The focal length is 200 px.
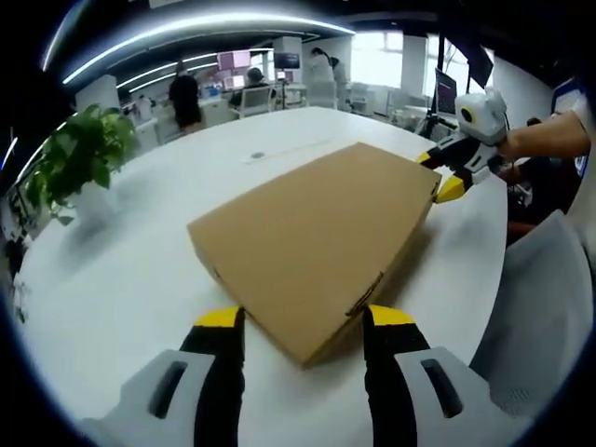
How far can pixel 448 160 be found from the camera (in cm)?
24.4

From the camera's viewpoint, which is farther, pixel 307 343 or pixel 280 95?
pixel 280 95

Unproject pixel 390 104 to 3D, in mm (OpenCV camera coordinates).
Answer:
(2128, -2925, 3954)

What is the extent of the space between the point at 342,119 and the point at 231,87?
2.90 m

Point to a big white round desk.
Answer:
(130, 270)

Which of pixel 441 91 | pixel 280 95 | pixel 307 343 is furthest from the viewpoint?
pixel 280 95

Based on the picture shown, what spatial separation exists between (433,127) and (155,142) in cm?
317.3

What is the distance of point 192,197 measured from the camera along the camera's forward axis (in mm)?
360

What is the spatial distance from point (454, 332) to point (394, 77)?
5453mm

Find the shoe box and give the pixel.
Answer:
(321, 240)

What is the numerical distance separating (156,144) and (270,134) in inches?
102.80

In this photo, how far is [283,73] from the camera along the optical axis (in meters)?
2.98

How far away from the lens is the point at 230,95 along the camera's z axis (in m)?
2.68

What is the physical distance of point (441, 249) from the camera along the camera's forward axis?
24.9 centimetres

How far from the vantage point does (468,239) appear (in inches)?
10.16

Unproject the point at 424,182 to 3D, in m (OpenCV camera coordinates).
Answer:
(0.153, -0.050, 0.217)

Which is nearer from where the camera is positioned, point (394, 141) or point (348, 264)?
point (348, 264)

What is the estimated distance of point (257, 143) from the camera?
0.58 metres

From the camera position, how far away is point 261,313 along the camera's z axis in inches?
4.04
